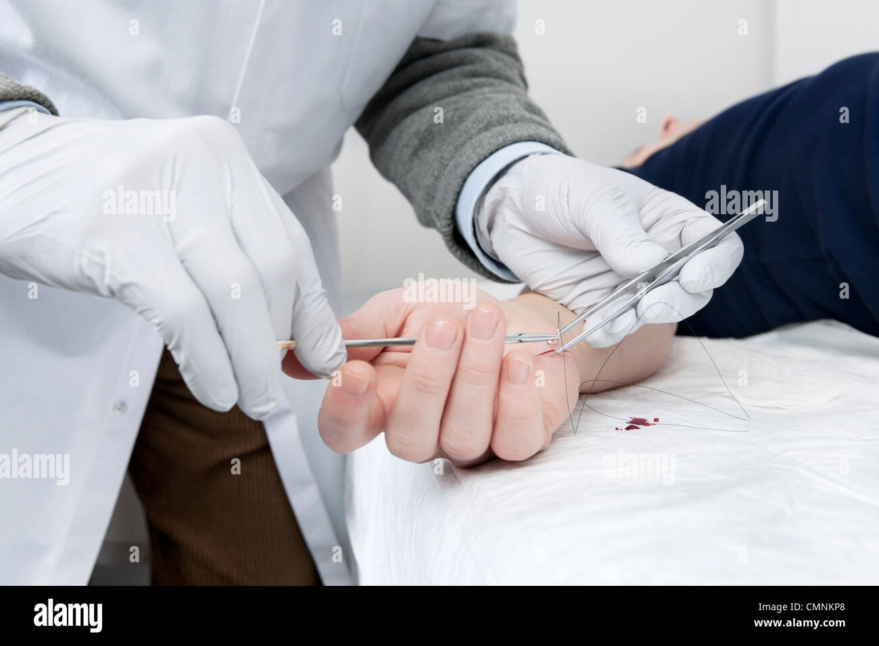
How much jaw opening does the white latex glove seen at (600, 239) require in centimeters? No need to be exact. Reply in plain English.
For the white latex glove seen at (600, 239), the width is 10 centimetres.
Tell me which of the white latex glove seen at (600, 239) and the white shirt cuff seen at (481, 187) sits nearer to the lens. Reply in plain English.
Looking at the white latex glove seen at (600, 239) and the white shirt cuff seen at (481, 187), the camera sits closer to the white latex glove.
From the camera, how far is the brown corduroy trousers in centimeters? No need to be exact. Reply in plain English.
The distance from the camera to the brown corduroy trousers comes out to 58 centimetres.
